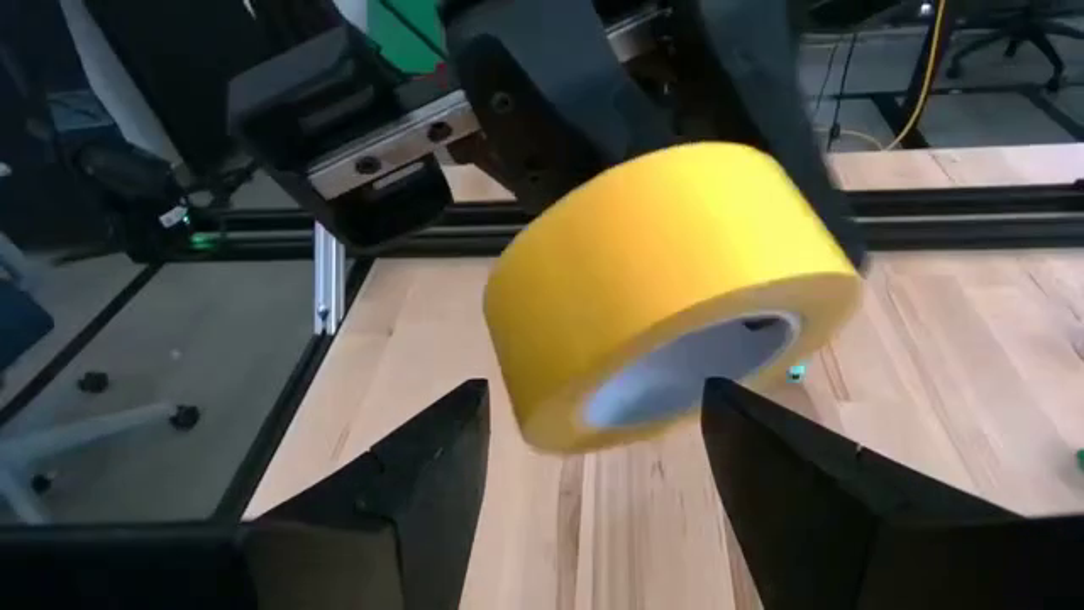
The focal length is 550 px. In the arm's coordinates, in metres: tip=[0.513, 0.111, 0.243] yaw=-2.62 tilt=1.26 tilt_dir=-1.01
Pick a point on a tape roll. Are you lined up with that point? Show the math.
Tape roll: pixel (676, 288)
Spot straight below the gripper: (608, 400)
Gap right in the image ≈ 0.010 m
Gap up in the image ≈ -0.015 m (measured in the arm's xy plane; from this camera angle, the point appears above the landing spot)
Image right, in the arm's axes = (cos(yaw), sin(yaw)) = (cos(-2.62), sin(-2.62)) = (-0.867, -0.498)
Image up, in the arm's axes = (-sin(yaw), cos(yaw)) = (0.498, -0.867)
Move = gap right × image right + gap up × image up = 0.010 × (-0.867, -0.498) + (-0.015) × (0.498, -0.867) = (-0.016, 0.008) m
New position = tip + move = (0.513, 0.111) + (-0.016, 0.008) = (0.497, 0.119) m
Distance to move = √((-0.016)² + 0.008²) = 0.018 m
Lined up (within 0.02 m)? 0.018 < 0.02, so yes
